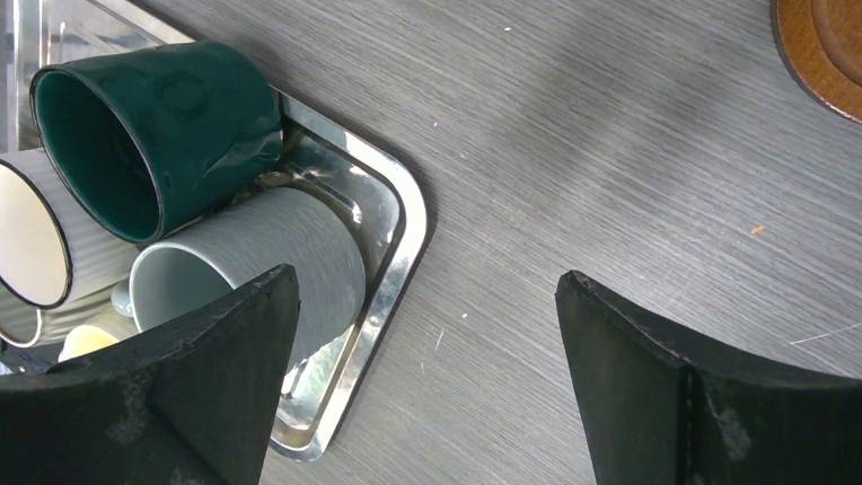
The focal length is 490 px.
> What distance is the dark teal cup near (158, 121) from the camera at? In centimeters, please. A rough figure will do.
21 cm
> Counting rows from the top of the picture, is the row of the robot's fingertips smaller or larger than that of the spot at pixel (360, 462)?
Smaller
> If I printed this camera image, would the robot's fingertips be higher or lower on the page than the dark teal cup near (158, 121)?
Lower
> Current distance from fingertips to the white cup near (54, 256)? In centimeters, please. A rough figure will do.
22 cm
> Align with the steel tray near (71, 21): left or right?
Left
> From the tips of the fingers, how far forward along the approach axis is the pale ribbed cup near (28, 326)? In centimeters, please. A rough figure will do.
8 cm
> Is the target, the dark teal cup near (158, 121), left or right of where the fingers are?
Left
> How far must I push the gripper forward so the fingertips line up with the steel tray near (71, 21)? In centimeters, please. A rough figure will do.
24 cm
